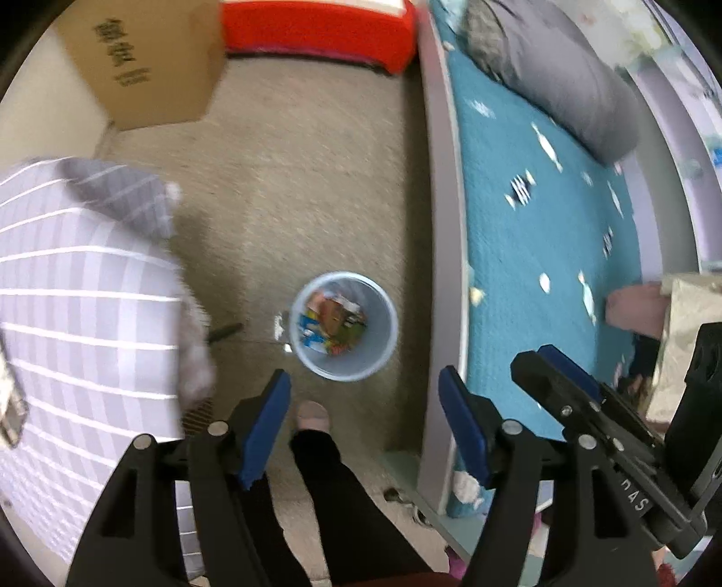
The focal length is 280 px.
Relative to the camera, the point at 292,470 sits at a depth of 32.9 inches.
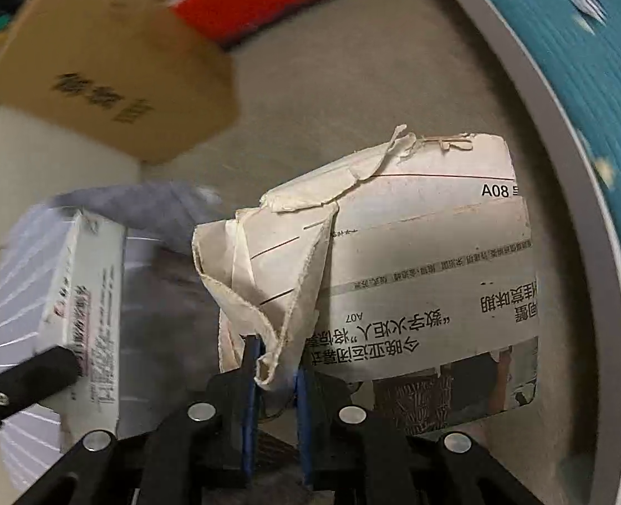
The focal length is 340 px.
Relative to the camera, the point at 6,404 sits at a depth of 3.4 inches.
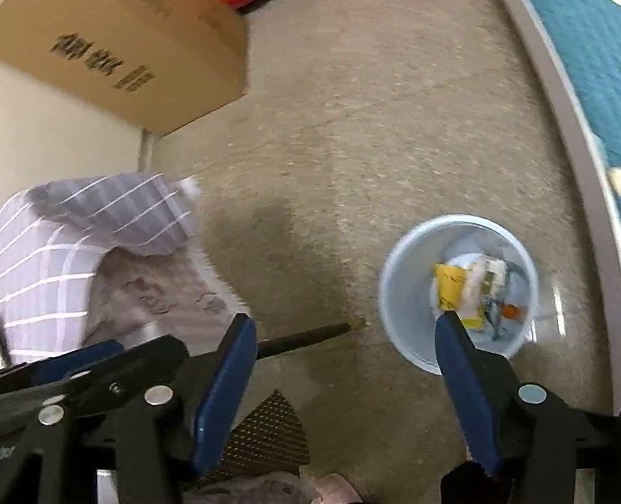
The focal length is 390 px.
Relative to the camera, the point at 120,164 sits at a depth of 49.9 inches.
